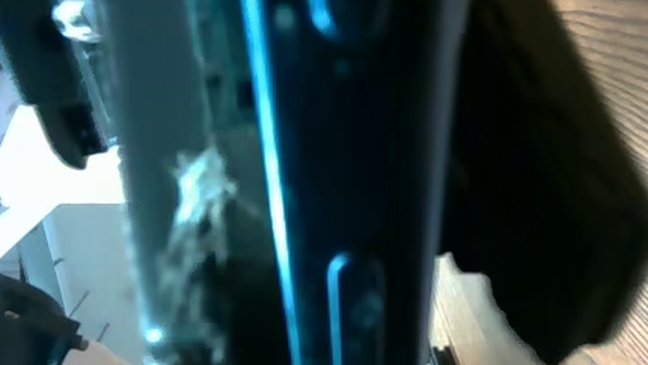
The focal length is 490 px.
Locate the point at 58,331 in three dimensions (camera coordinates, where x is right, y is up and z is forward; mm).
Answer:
(-183, -104, 356)

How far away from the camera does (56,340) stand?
1.149 feet

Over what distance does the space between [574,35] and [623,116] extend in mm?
67

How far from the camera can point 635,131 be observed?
8.26 inches

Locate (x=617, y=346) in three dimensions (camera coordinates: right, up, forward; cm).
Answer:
(14.4, -8.0, 22.0)

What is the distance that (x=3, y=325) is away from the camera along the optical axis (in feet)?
1.098

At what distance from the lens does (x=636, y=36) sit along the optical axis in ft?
0.689

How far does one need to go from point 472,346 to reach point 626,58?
30.2 cm

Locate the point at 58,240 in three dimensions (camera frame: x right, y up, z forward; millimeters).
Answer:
(-1361, -304, 2670)

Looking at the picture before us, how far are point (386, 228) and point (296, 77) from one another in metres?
0.017

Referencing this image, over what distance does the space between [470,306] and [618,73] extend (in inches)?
10.77

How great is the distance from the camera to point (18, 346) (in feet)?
1.087

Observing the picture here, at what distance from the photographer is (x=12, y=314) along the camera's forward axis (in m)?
0.343

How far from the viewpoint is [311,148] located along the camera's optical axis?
0.153 feet

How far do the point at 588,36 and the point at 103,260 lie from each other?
9.024ft

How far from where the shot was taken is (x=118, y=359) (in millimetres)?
367

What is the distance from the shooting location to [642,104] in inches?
8.09

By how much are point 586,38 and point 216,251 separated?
261 millimetres
